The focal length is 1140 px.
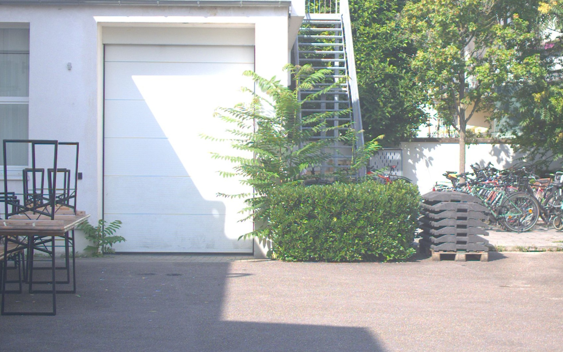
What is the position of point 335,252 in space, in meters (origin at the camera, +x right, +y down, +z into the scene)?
(0.75, 1.06, 15.80)

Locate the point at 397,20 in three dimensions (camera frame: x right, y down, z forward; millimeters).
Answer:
(2974, -3952, 29205)

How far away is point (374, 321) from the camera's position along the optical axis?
10335 millimetres

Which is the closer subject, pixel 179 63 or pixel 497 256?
pixel 497 256

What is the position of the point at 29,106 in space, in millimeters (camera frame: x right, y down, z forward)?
(-4067, -1115, 18399)

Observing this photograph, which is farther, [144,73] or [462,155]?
[462,155]

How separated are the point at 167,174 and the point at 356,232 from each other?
402 cm

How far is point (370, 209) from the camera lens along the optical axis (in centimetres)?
1578

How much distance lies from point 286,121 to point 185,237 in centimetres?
261

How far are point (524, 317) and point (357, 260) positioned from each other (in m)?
5.15

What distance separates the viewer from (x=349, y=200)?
15776 millimetres

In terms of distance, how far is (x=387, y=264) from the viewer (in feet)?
51.9

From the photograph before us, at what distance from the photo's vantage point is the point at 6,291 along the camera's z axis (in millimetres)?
12070

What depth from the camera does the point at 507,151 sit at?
29.3 meters

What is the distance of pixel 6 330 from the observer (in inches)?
369

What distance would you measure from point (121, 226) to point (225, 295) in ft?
21.5

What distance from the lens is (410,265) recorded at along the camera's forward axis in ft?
52.2

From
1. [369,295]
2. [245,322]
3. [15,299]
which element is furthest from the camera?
[369,295]

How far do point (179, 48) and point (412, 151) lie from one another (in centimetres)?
1143

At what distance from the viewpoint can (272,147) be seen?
58.1 ft

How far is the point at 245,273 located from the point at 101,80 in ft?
16.0

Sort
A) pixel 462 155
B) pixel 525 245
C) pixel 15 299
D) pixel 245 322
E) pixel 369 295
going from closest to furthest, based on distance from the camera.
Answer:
pixel 245 322 → pixel 15 299 → pixel 369 295 → pixel 525 245 → pixel 462 155

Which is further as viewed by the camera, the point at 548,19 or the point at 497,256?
the point at 548,19
